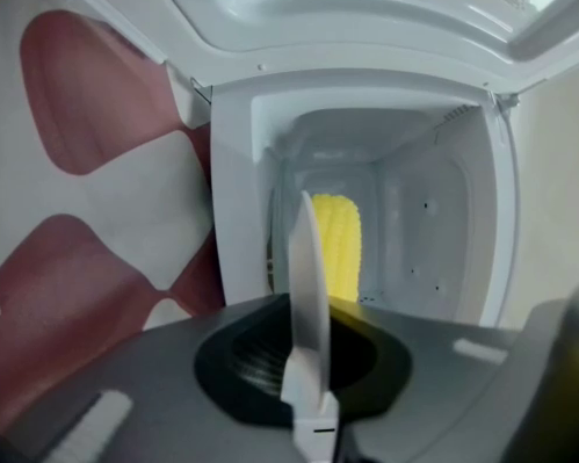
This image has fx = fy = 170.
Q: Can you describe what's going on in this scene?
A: A camera looks past a dark gripper with a pale, upright finger toward an open white compartment that resembles a microwave. A yellow, corn-like item sits inside it. A red and white patterned surface is visible on the left.
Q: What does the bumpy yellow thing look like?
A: An ear of corn
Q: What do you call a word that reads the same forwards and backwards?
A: A palindrome
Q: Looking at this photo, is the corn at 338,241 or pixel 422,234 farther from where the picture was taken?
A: Pixel 422,234.
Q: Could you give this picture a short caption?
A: Gripper reaching into an open white appliance
